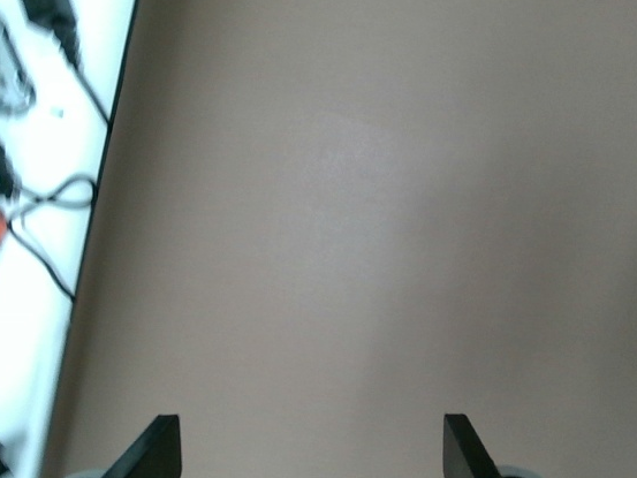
Could you estimate how far the spot at (x=546, y=16) is from the camera?
Answer: ~0.457 metres.
Could you estimate how far the spot at (x=326, y=262) is from the camera?
Answer: ~0.515 metres.
Could you estimate how far the spot at (x=243, y=93) is from the camera?
Answer: ~0.521 metres.
Could you estimate how far the spot at (x=356, y=195) is from the camera?
Answer: ~0.504 metres.
